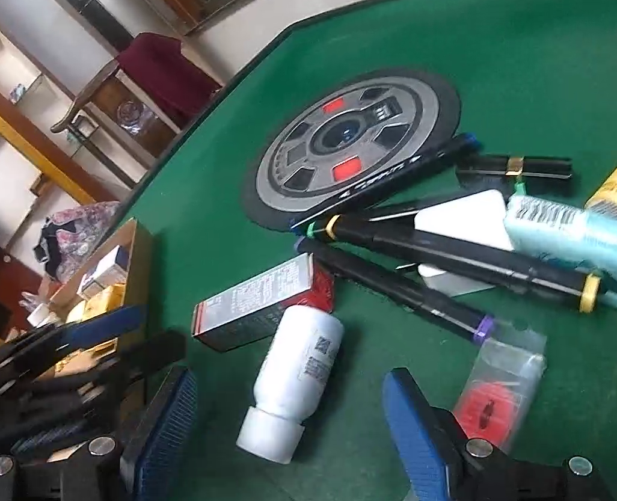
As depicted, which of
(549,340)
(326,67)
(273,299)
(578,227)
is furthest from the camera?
(326,67)

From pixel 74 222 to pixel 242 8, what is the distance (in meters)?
1.343

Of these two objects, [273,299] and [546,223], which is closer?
[546,223]

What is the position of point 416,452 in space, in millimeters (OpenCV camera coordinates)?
(28, 50, 81)

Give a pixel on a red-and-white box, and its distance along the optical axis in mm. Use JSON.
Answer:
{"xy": [258, 304], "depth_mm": 218}

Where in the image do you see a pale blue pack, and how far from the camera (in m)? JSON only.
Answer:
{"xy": [595, 247], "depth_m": 0.103}

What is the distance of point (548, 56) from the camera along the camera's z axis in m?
0.249

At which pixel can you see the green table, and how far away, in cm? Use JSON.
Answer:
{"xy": [564, 61], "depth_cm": 23.5}

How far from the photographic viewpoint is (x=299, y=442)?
6.98 inches

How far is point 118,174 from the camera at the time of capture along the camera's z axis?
120.1cm

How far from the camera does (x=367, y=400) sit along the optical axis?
0.572 feet

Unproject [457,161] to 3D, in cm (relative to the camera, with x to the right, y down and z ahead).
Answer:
(9.4, -5.7, 21.6)

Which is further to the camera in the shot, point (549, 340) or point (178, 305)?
point (178, 305)

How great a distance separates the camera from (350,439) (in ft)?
0.541

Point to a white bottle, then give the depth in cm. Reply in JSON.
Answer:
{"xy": [297, 373], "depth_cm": 17.1}

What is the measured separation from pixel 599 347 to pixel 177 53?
1363 mm

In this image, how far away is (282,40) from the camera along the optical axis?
729mm

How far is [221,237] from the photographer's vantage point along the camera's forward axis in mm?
347

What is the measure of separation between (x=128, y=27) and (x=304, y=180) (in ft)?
5.966

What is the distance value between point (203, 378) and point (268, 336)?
0.198ft

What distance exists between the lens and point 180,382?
99 mm
